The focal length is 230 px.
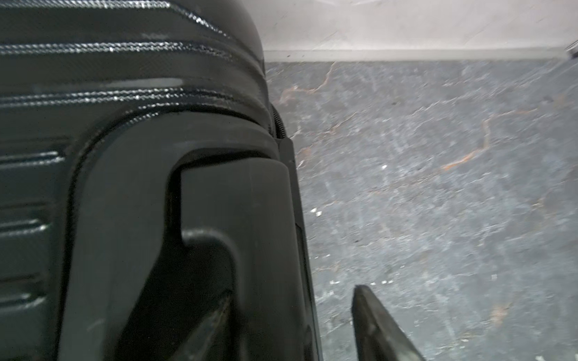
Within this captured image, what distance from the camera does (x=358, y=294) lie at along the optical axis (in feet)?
0.280

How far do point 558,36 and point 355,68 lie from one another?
357 mm

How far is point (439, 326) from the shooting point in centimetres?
25.9

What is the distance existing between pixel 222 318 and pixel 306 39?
0.365 m

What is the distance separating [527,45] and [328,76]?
0.348 metres

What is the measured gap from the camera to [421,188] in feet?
0.978

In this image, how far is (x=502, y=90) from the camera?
0.344 meters

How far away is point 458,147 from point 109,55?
37.6 cm

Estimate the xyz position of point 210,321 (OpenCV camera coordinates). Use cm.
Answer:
(-2.4, 4.1, 7.5)

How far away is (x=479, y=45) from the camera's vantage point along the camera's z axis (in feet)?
1.207

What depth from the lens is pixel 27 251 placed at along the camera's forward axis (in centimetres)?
8.3

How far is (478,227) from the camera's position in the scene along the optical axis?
288 millimetres

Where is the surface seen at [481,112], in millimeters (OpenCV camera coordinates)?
(281, -92, 332)

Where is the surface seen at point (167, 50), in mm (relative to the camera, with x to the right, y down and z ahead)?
(-50, -50, 95)

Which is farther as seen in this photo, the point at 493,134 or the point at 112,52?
the point at 493,134

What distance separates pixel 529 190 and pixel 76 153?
452mm

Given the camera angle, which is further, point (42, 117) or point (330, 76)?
point (330, 76)

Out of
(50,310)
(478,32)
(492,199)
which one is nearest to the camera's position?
(50,310)

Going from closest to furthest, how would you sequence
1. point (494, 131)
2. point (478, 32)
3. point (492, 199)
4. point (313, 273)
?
point (313, 273)
point (492, 199)
point (494, 131)
point (478, 32)

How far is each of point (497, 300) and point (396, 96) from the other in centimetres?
26.6

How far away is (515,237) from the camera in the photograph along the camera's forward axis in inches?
11.29

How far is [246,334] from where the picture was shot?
70 mm

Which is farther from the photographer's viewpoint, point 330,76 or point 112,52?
point 330,76
